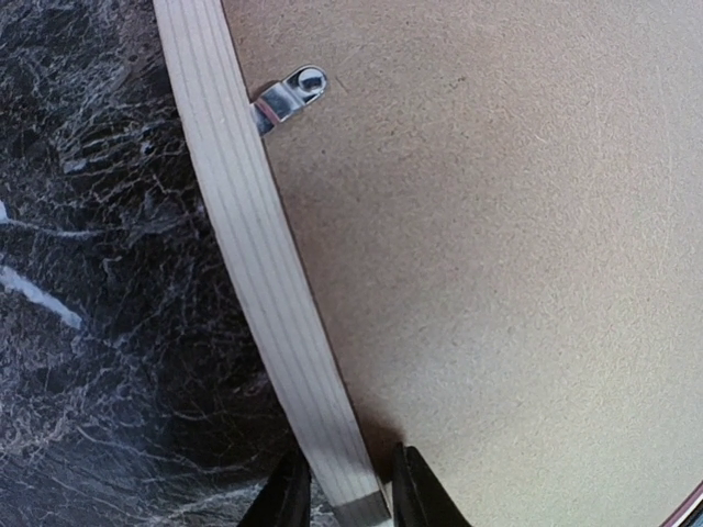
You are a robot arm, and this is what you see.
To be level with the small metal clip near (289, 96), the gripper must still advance 3 cm.
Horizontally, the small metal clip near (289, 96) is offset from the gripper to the left.
